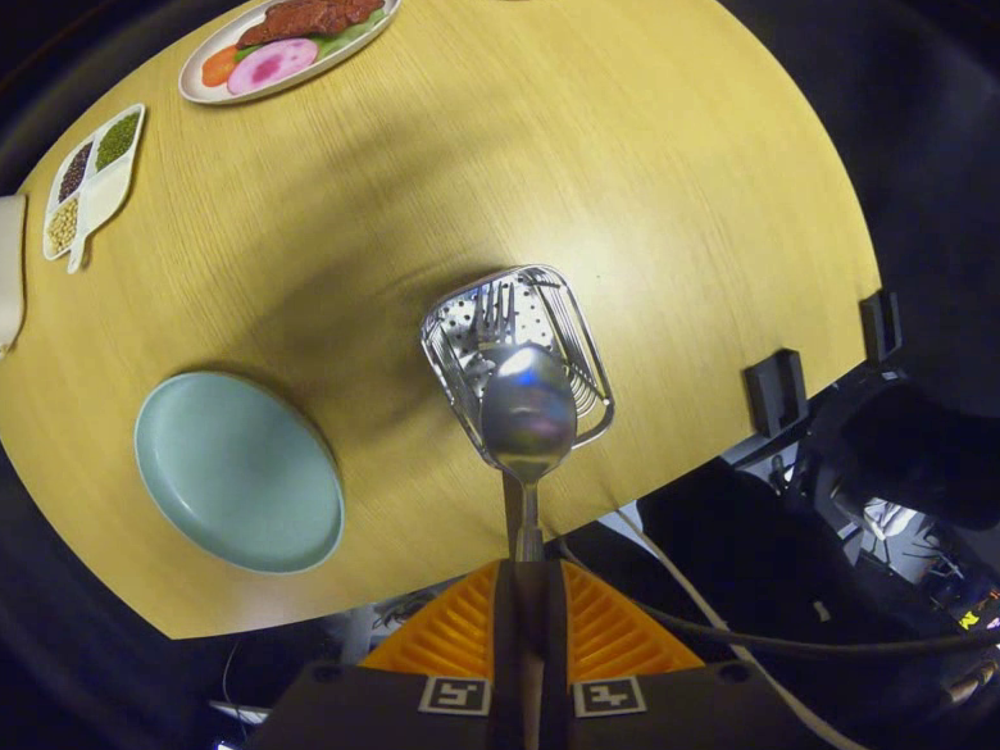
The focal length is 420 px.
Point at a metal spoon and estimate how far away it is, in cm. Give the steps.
Pixel: (526, 417)
Edges: (487, 453), (567, 453)
Size in pixels = 567 - 487 = 80 px
Real size ≈ 3.0 cm
Distance = focal length * real size / size in pixels = 420 * 3.0 / 80 = 15.8 cm
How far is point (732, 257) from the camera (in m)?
0.30
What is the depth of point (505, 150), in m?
0.24
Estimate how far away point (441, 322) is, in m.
0.27
